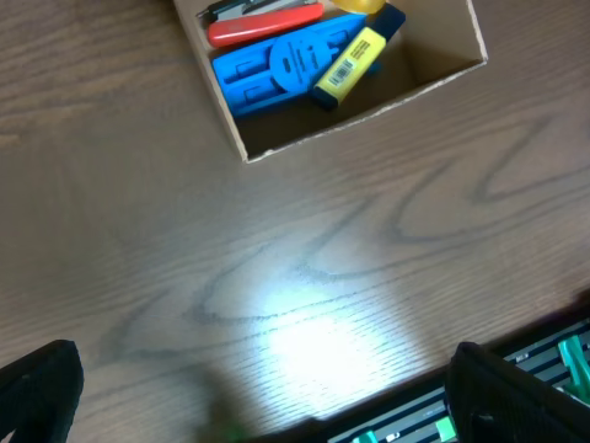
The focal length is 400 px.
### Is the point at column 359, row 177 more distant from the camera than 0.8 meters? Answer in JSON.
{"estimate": false}

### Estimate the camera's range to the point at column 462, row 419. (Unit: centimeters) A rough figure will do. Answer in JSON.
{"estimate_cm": 9}

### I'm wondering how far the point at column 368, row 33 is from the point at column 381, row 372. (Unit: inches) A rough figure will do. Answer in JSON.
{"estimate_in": 13}

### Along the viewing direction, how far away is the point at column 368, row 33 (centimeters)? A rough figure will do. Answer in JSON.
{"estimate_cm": 34}

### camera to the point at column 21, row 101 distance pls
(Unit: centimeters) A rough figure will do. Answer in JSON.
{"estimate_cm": 33}

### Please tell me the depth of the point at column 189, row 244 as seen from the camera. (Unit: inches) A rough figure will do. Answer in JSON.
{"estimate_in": 15}

